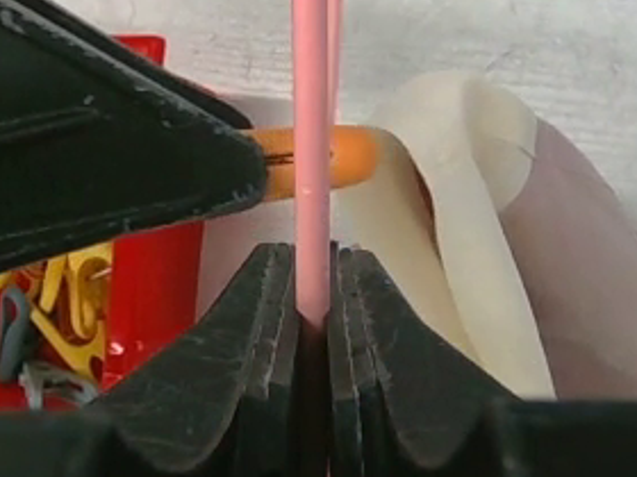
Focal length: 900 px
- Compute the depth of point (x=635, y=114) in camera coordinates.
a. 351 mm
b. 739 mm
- a.
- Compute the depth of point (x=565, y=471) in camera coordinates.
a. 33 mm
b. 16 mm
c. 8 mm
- a.
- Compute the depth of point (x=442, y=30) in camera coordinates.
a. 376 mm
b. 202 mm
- a.
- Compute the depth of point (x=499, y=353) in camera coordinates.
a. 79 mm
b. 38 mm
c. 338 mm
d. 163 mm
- c.
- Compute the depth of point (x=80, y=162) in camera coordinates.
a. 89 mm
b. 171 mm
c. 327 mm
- b.
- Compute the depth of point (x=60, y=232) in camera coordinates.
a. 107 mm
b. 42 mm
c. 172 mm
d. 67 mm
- c.
